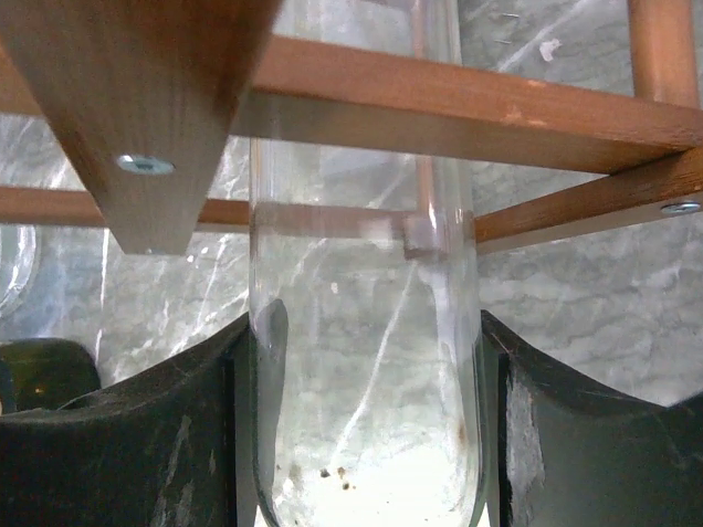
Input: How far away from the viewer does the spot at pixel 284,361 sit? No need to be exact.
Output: around 0.12 m
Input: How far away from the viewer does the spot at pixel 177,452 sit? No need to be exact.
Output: around 0.08 m
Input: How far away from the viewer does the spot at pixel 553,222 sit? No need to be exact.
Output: around 0.12 m
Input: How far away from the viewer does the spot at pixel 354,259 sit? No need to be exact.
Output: around 0.11 m
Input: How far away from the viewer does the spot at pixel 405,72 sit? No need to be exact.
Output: around 0.07 m
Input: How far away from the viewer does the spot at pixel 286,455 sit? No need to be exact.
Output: around 0.11 m
